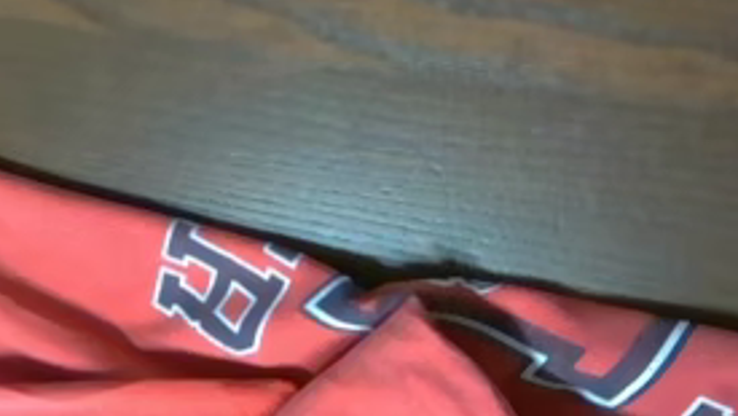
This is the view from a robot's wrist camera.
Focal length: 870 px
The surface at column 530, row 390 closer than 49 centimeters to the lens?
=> Yes
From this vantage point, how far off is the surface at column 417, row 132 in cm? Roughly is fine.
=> 28 centimeters
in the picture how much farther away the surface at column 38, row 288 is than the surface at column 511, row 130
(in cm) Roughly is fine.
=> 5 centimeters
